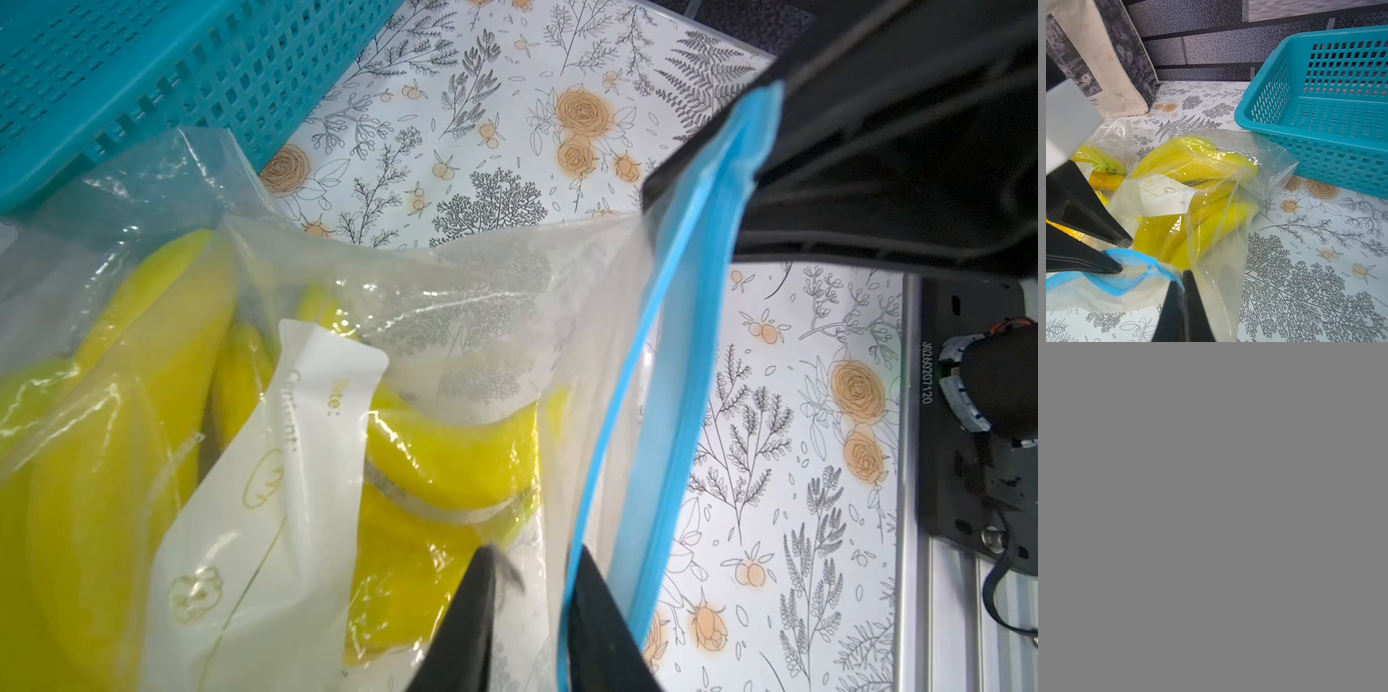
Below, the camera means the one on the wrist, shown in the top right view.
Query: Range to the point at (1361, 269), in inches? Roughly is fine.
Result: roughly 10 inches
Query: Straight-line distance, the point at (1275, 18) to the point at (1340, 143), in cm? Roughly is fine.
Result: roughly 37 centimeters
